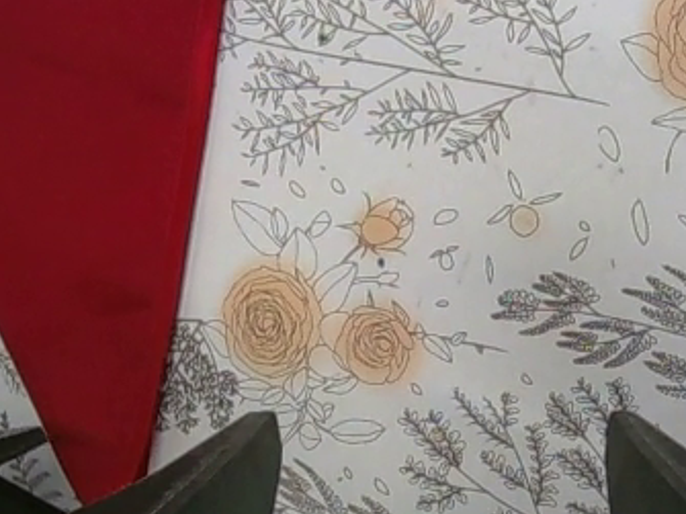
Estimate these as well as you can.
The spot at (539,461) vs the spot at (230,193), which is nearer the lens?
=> The spot at (539,461)
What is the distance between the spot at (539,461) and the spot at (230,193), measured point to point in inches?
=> 5.6 inches
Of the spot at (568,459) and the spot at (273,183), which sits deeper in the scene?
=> The spot at (273,183)
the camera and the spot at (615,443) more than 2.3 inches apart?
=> Yes
